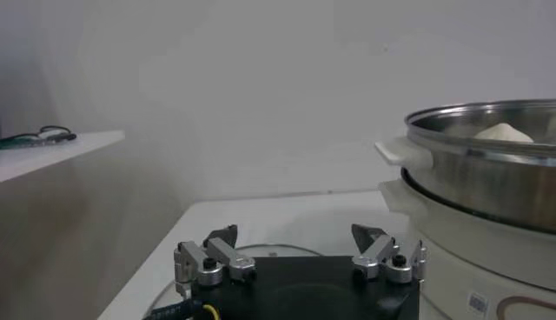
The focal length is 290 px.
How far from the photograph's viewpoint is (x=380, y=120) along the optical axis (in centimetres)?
65.6

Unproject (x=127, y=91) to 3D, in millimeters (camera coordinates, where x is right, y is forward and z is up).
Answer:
(-354, 653, 163)

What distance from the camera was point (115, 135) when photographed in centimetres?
56.3

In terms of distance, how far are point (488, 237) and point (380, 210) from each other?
35.1 centimetres

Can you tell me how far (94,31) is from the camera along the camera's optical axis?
0.615 metres

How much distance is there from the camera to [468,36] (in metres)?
0.594

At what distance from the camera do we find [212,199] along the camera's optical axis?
73.2cm

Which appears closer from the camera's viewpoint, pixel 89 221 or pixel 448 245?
pixel 448 245

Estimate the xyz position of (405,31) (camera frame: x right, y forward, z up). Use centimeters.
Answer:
(26.2, 59.6, 27.5)

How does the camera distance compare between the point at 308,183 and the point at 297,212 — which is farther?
the point at 308,183

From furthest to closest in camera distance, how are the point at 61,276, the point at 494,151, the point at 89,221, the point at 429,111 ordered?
the point at 61,276 → the point at 89,221 → the point at 429,111 → the point at 494,151

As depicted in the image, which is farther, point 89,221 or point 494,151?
point 89,221

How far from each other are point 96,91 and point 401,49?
2.268 feet

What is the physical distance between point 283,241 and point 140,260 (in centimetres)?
49.8

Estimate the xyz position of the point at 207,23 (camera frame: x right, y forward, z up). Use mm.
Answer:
(-157, 604, 295)

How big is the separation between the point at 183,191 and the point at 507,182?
66.1 cm

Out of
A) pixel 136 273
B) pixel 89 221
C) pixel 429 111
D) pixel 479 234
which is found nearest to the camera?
pixel 479 234

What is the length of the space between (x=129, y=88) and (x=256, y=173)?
352mm

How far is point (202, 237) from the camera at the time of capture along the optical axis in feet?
1.835

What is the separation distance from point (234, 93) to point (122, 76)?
0.844ft

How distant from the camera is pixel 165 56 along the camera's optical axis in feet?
2.055

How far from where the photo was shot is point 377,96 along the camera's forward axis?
639mm

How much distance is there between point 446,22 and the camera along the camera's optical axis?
0.587m
